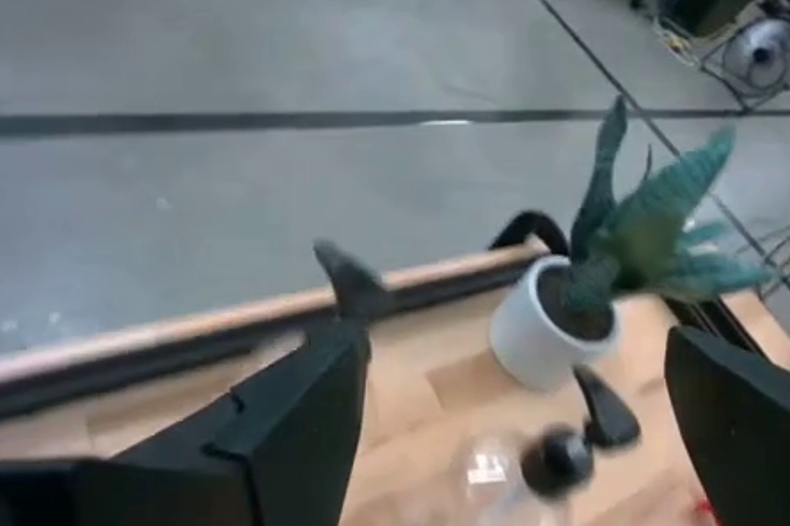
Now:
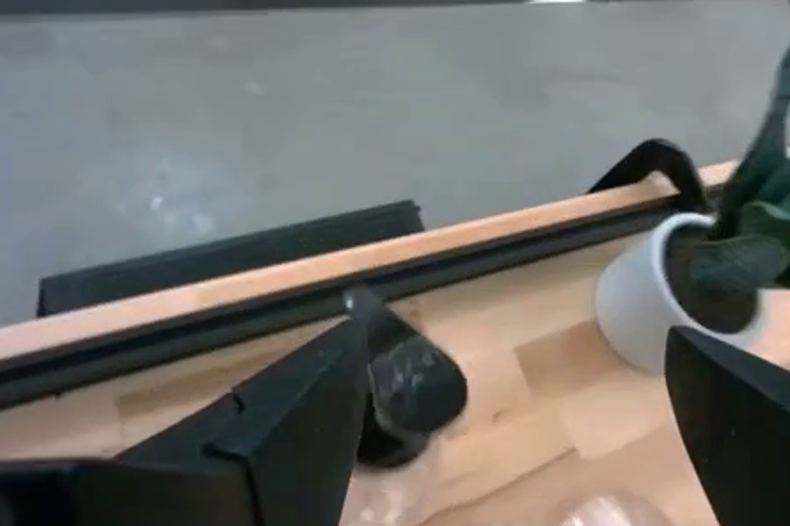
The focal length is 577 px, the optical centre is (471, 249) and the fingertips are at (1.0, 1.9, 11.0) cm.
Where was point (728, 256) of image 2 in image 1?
[582, 278]
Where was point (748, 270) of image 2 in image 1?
[595, 285]
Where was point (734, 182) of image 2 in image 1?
[579, 221]
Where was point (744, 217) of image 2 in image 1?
[590, 247]
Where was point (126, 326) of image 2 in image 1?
[100, 351]
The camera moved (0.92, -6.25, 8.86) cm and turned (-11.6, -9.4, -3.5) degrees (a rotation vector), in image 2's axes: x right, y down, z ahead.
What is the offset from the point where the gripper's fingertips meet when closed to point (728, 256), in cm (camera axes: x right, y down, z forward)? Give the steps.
Same point in image 1: (582, 278)
Lens distortion: small
Without the rotation = (582, 278) rotated by (11.6, 9.4, 3.5) degrees = (688, 169)
Disparity in y = 169 - 256 = -87 px
Pixels from centre = 169 - 249 = -80 px
Depth = (focal length * move down - pixels from centre * move ahead) / disparity = (577 * (-6.25) - (-80) * 8.86) / (-87) = (-3606.25 - (-708.8)) / (-87) = -2897.45 / (-87) = 33.3 cm
Right of the camera = (x - centre x) * depth / focal length = (728 - 471) * 33.3 / 577 = 14.8 cm
Down from the camera = (y - centre y) * depth / focal length = (256 - 249) * 33.3 / 577 = 0.4 cm
Offset = (right, down, depth) - fingertips = (14.8, 0.4, 33.3) - (1.0, 1.9, 11.0) = (13.8, -1.5, 22.3) cm
Between the fingers? no
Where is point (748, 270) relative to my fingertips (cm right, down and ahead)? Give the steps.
Same point in image 1: (595, 285)
Lens distortion: small
Without the rotation = (595, 285) rotated by (11.6, 9.4, 3.5) degrees = (701, 177)
Disparity in y = 177 - 270 = -93 px
Pixels from centre = 177 - 249 = -72 px
Depth = (focal length * move down - pixels from centre * move ahead) / disparity = (577 * (-6.25) - (-72) * 8.86) / (-93) = (-3606.25 - (-637.92)) / (-93) = -2968.33 / (-93) = 31.9 cm
Right of the camera = (x - centre x) * depth / focal length = (748 - 471) * 31.9 / 577 = 15.3 cm
Down from the camera = (y - centre y) * depth / focal length = (270 - 249) * 31.9 / 577 = 1.2 cm
Offset = (right, down, depth) - fingertips = (15.3, 1.2, 31.9) - (1.0, 1.9, 11.0) = (14.3, -0.7, 20.9) cm
Between the fingers? no
